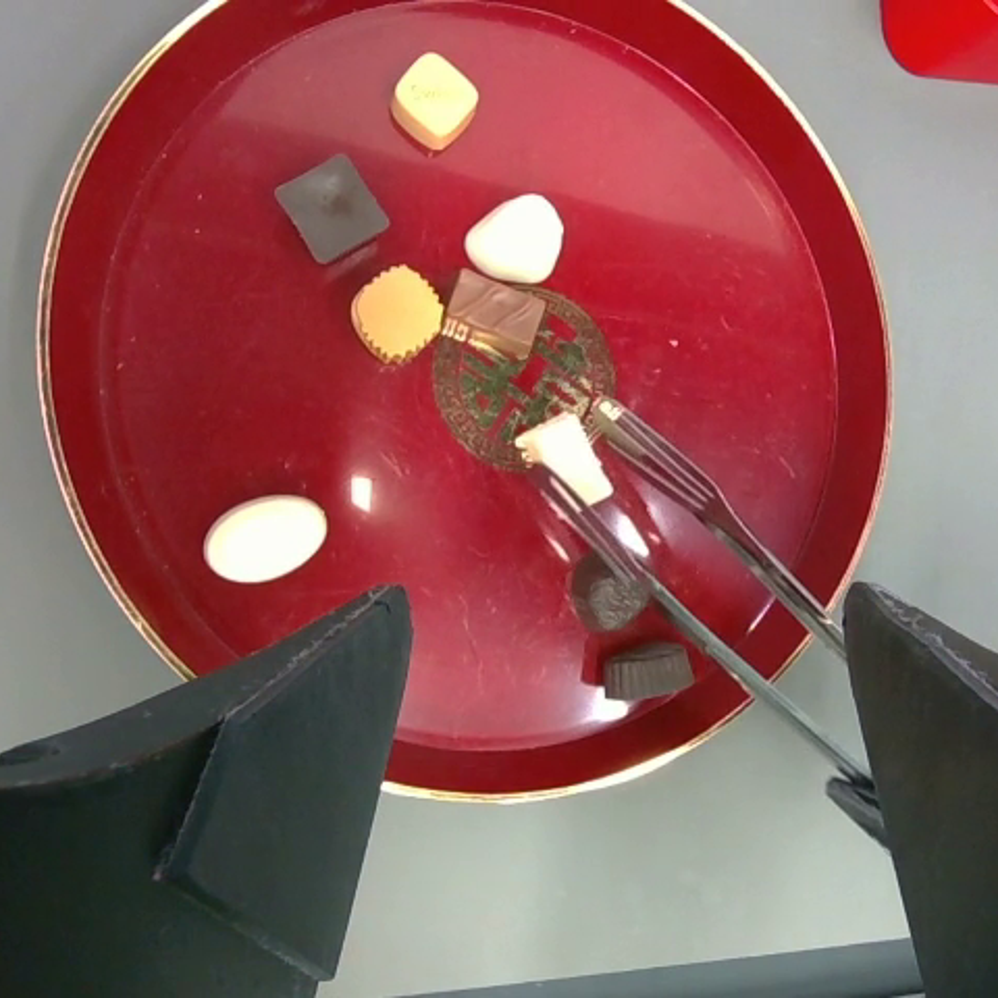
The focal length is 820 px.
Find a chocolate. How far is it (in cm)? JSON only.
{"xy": [495, 317], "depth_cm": 28.8}
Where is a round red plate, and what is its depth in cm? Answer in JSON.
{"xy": [208, 379], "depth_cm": 26.8}
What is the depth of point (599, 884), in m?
0.326
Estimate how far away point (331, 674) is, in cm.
11.1
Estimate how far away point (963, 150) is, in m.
0.387
